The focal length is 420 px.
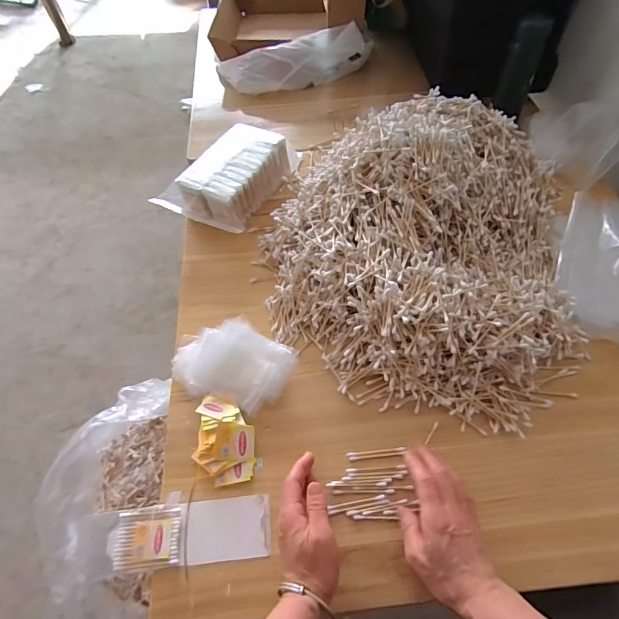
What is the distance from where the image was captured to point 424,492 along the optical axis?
1.338ft

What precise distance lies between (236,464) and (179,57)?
2.222 meters

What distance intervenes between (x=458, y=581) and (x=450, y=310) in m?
0.272

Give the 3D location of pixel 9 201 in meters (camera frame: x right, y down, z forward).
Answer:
(-1.086, -0.392, 1.504)

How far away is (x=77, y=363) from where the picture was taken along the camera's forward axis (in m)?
1.117

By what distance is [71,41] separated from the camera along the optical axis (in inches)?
86.26

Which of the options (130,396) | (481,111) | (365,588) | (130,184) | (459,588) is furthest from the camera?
(130,184)

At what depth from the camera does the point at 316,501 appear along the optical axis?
411 mm

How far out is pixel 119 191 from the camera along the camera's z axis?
1515mm

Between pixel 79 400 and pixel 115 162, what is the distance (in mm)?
967

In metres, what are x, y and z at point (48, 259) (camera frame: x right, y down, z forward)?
(-0.870, -0.167, 1.385)

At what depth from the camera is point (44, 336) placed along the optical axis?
1.188m

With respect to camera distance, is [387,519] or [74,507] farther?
[74,507]

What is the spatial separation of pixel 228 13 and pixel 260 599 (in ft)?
3.937

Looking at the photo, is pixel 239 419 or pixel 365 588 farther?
pixel 239 419

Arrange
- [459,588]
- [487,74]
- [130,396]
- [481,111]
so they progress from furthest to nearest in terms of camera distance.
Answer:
[130,396] > [487,74] > [481,111] > [459,588]

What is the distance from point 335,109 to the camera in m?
0.899

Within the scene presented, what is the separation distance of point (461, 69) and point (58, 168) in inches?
59.68

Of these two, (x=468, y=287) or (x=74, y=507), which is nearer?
(x=468, y=287)

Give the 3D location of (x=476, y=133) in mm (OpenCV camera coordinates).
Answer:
(265, -278, 658)

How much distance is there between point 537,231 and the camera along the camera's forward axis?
0.613 metres

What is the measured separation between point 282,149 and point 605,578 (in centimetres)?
70.9

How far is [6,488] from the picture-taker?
0.964m
